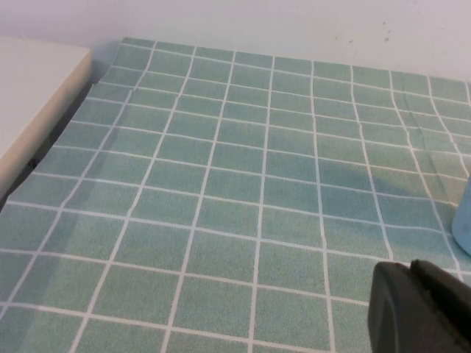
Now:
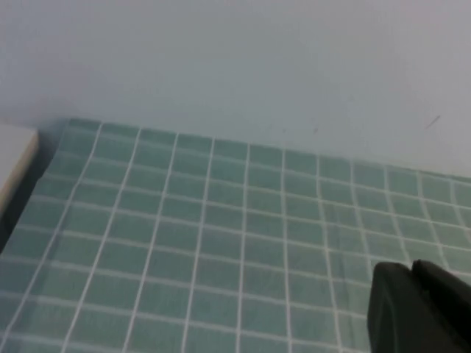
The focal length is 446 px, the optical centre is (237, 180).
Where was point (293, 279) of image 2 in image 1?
[376, 172]
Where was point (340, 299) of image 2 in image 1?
[435, 192]
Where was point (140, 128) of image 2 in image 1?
[195, 47]
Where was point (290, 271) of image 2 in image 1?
[372, 166]
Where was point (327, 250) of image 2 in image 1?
[412, 149]
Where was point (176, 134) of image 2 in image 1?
[234, 52]
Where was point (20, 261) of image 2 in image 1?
[77, 148]
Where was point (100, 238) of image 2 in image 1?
[160, 133]
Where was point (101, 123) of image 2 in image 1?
[155, 42]
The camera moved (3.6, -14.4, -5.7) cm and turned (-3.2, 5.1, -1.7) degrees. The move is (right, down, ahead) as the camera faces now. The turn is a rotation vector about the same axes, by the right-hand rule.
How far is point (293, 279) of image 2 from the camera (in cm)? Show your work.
Same point in image 1: (376, 172)
Lens distortion: small
Without the rotation = (376, 172) rotated by (3.2, -5.1, 1.7) degrees = (334, 151)
Shift in y = 151 - 279 = -128 px
Pixels from centre = 151 - 180 = -29 px
Depth = (focal length * move down - pixels from centre * move ahead) / shift = (446 * (-14.4) - (-29) * (-5.7)) / (-128) = (-6422.4 - 165.3) / (-128) = -6587.7 / (-128) = 51.5 cm
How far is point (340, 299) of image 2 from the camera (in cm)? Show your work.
Same point in image 1: (435, 192)
Lens distortion: small
Without the rotation = (435, 192) rotated by (3.2, -5.1, 1.7) degrees = (389, 172)
Shift in y = 172 - 299 = -127 px
Pixels from centre = 172 - 180 = -8 px
Depth = (focal length * move down - pixels from centre * move ahead) / shift = (446 * (-14.4) - (-8) * (-5.7)) / (-127) = (-6422.4 - 45.6) / (-127) = -6468 / (-127) = 50.9 cm
